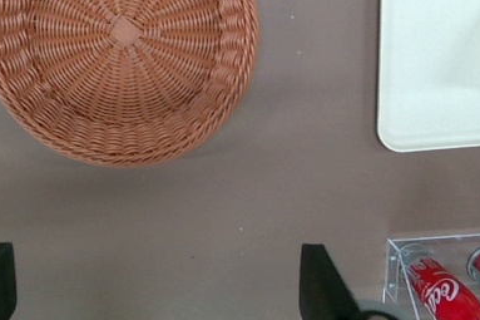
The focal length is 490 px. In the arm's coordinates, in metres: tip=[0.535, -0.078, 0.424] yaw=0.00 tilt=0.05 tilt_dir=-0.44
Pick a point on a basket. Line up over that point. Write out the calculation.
Basket: at (117, 23)
Spot straight below the gripper: (170, 75)
Offset right in the picture ≈ -0.060 m
Offset up in the picture ≈ 0.061 m
Picture right, in the arm's axes = (cos(yaw), sin(yaw)) = (cos(0.00), sin(0.00)) = (1.000, 0.000)
Picture up, in the arm's axes = (-sin(yaw), cos(yaw)) = (0.000, 1.000)
Move = offset right · picture right + offset up · picture up = -0.060 · (1.000, 0.000) + 0.061 · (0.000, 1.000) = (-0.060, 0.061) m
Target = tip + move = (0.535, -0.078) + (-0.060, 0.061) = (0.475, -0.017) m
Length of the move = √((-0.060)² + 0.061²) = 0.086 m
Already lined up (within 0.02 m)? 0.086 ≥ 0.02, so no
